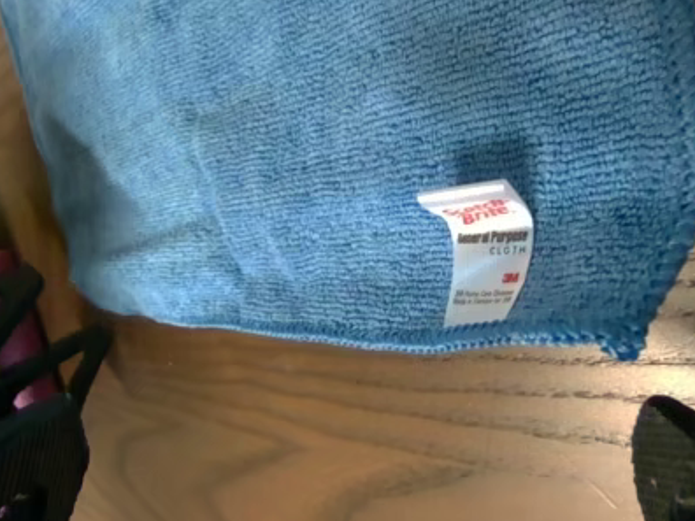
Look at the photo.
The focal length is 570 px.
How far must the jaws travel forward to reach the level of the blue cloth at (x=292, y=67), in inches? 3.6 in.
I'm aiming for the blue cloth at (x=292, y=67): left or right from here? Left.
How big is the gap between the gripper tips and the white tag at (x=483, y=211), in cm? 5.4 cm.
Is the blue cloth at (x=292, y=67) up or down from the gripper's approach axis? Up.
